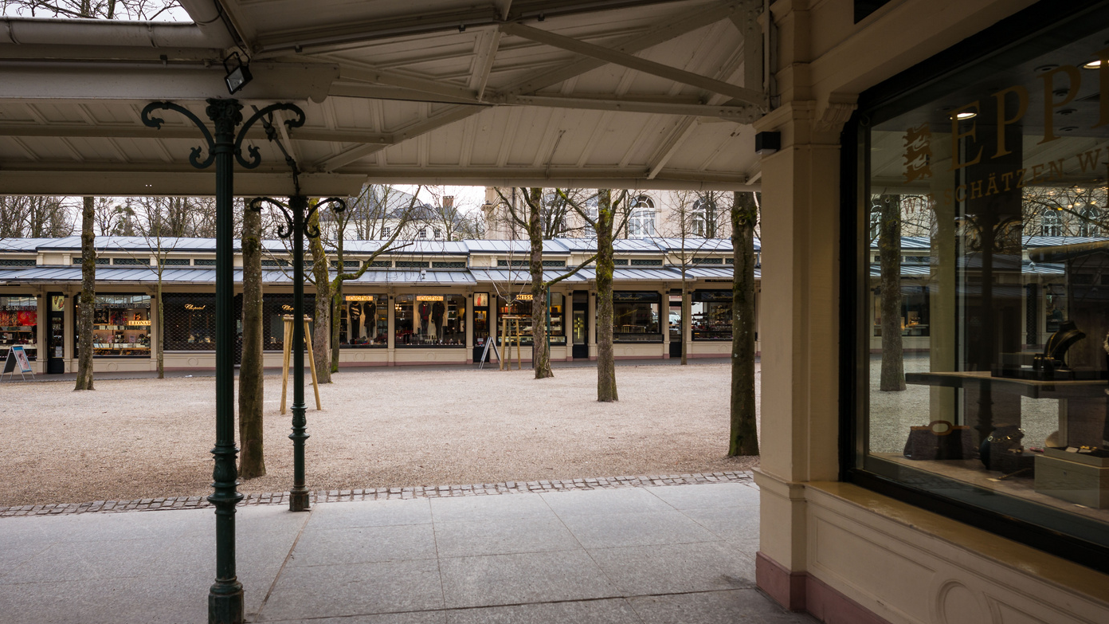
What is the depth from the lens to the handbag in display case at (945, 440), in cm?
334.6
